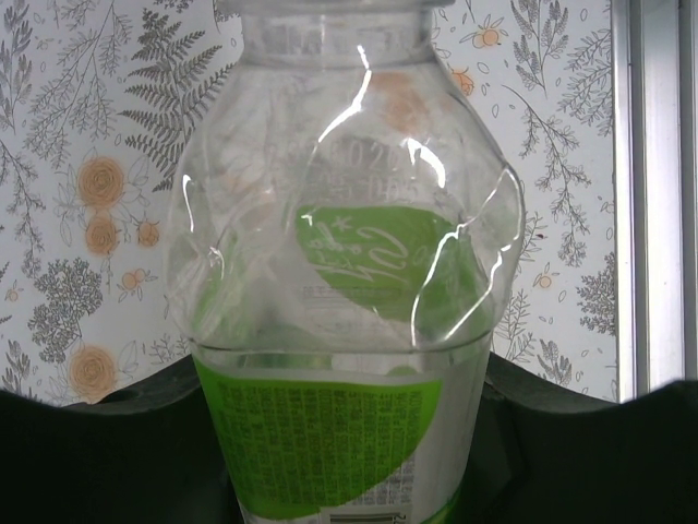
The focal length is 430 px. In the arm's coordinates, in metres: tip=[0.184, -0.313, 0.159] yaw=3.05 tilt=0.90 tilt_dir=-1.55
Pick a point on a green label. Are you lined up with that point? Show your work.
Green label: pixel (307, 447)
Spot straight below the gripper: (382, 293)
Gap right in the image ≈ 0.006 m (measured parallel to the ground, though from here the point appears left of the landing spot)
Gap up in the image ≈ -0.011 m
Image right, in the arm's axes = (cos(yaw), sin(yaw)) = (cos(3.05), sin(3.05)) = (-0.996, 0.091)
Image up, in the arm's axes = (-sin(yaw), cos(yaw)) = (-0.091, -0.996)
Move = gap right × image right + gap up × image up = 0.006 × (-0.996, 0.091) + (-0.011) × (-0.091, -0.996) = (-0.005, 0.012) m
Goal = tip + move = (0.184, -0.313) + (-0.005, 0.012) = (0.179, -0.301) m
Distance to move = √((-0.005)² + 0.012²) = 0.013 m
Lined up (within 0.02 m)? 0.013 < 0.02, so yes
